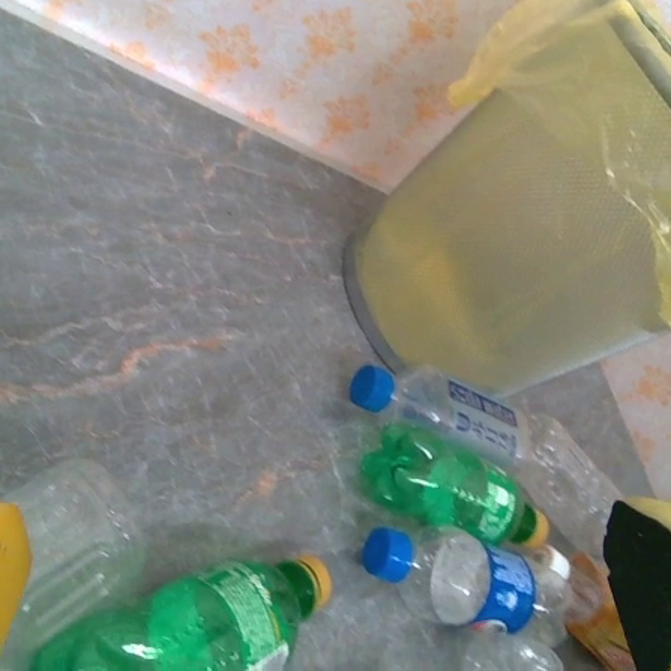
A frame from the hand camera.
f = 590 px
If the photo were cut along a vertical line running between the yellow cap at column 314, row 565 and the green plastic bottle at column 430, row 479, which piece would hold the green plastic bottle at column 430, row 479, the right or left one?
right
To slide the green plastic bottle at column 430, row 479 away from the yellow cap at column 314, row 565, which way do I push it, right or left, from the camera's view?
right
